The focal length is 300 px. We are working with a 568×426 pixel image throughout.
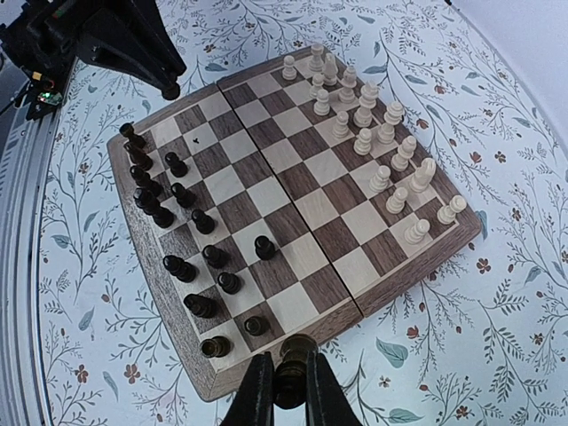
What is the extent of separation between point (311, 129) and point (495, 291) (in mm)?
245

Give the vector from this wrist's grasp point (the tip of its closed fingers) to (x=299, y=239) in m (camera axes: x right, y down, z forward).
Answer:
(0.010, -0.030, 0.151)

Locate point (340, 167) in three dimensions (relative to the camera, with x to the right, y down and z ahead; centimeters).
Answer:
(5.0, -3.9, 26.9)

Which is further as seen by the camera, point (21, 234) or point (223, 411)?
point (21, 234)

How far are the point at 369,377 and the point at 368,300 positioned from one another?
0.232 ft

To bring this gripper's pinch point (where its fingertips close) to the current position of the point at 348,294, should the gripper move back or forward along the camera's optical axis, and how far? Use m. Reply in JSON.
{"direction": "forward", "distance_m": 0.132}

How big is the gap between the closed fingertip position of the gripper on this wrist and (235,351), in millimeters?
137

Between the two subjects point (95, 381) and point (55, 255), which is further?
point (55, 255)

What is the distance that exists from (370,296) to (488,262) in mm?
140

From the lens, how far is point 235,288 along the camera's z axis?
22.7 centimetres

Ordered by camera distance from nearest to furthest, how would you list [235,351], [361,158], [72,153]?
[235,351] < [361,158] < [72,153]

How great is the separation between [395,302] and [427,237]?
63 mm

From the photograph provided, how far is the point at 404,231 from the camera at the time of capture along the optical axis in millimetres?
243

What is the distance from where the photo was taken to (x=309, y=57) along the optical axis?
0.33 metres

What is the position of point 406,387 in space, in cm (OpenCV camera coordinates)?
(10.4, 15.1, 21.6)

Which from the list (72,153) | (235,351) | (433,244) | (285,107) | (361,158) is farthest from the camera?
(72,153)

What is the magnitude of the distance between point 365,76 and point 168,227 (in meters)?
0.29

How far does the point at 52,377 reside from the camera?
0.22m

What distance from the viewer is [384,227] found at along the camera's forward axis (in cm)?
24.5

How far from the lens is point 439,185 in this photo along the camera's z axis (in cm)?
25.9

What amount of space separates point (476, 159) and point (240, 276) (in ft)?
0.93

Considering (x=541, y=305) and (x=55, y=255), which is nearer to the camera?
(x=541, y=305)

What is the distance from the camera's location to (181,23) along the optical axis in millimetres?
419

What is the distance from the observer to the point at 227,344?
8.35 inches

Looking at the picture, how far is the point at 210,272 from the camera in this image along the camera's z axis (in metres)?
0.24

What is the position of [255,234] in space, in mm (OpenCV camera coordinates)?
(-25, 19, 248)

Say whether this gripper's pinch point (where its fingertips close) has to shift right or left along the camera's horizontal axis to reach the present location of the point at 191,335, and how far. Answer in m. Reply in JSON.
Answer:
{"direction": "left", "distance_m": 0.076}
